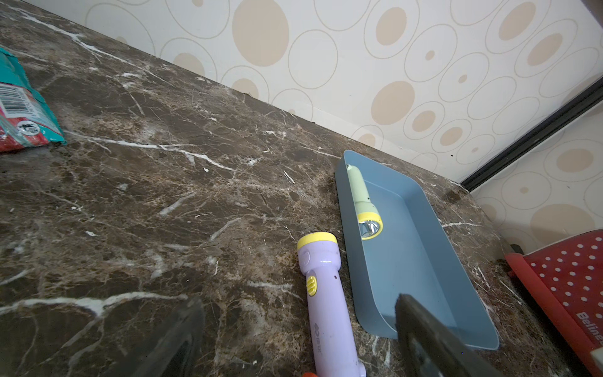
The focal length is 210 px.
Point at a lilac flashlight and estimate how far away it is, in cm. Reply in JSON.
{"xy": [336, 356], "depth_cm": 16.9}
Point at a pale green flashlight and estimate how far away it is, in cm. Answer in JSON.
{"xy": [369, 219], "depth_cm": 28.2}
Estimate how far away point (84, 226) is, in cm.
17.5
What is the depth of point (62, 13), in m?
0.35
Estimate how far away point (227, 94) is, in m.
0.39
